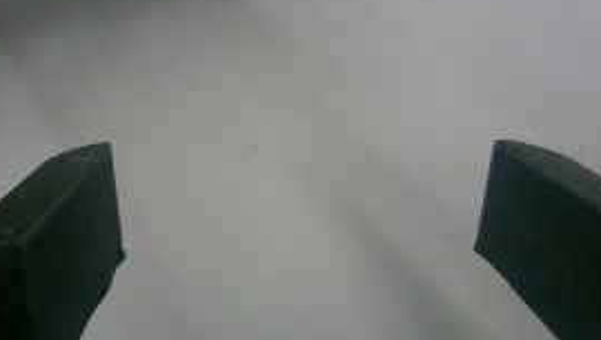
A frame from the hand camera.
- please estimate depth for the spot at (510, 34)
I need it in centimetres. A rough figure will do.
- ~18 centimetres.
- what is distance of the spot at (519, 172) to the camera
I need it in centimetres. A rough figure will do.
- ~9 centimetres.
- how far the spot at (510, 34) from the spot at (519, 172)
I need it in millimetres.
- ~113 millimetres.
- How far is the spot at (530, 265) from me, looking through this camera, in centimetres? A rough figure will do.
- ~9 centimetres.
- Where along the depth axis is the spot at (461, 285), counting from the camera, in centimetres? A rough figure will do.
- ~15 centimetres.
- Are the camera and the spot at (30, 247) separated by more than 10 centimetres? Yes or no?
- No.
